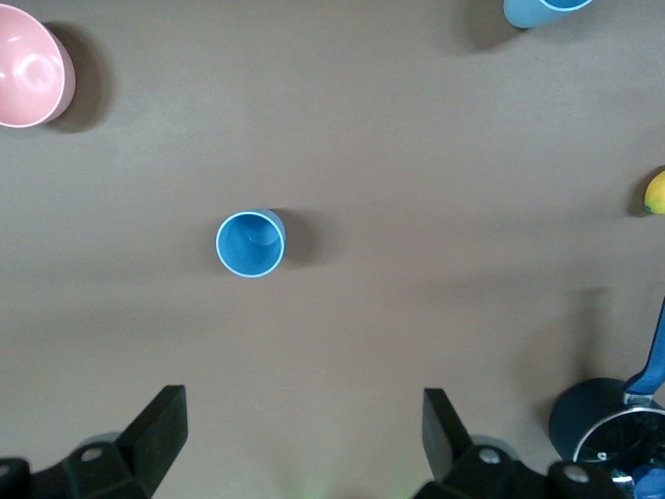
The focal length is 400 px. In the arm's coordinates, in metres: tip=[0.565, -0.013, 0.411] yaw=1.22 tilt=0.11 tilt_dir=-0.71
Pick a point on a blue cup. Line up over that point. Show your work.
Blue cup: at (250, 236)
Going straight down, the gripper lands at: (335, 230)
Error right in the image ≈ -0.119 m
Error up in the image ≈ -0.006 m
Image right, in the arm's axes = (cos(yaw), sin(yaw)) = (cos(1.22), sin(1.22)) = (0.344, 0.939)
Image up, in the arm's axes = (-sin(yaw), cos(yaw)) = (-0.939, 0.344)
Move = error right * image right + error up * image up = -0.119 * (0.344, 0.939) + (-0.006) * (-0.939, 0.344) = (-0.035, -0.114) m
New position = tip + move = (0.565, -0.013) + (-0.035, -0.114) = (0.530, -0.127) m
Distance to move = sqrt((-0.035)^2 + (-0.114)^2) = 0.119 m
Lined up already (within 0.02 m)? 0.119 >= 0.02, so no
